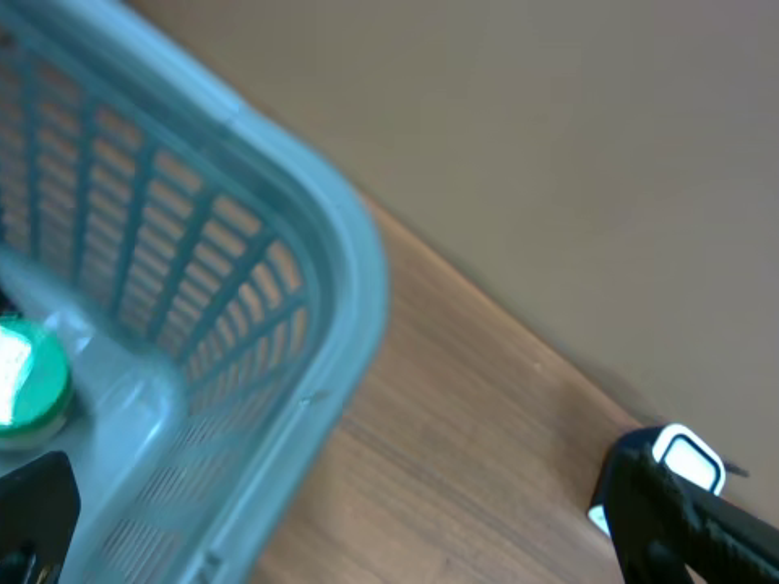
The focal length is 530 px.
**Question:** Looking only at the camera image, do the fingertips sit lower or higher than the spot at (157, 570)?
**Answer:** In the camera image, the fingertips appear higher than the spot at (157, 570).

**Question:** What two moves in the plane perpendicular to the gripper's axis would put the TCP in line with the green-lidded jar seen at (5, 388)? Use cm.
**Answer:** It's 19.0 cm left and 10.6 cm down in the gripper's frame.

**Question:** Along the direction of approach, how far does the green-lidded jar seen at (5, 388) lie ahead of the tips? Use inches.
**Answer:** About 6.7 in.

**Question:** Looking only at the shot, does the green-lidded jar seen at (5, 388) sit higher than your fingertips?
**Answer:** Yes.

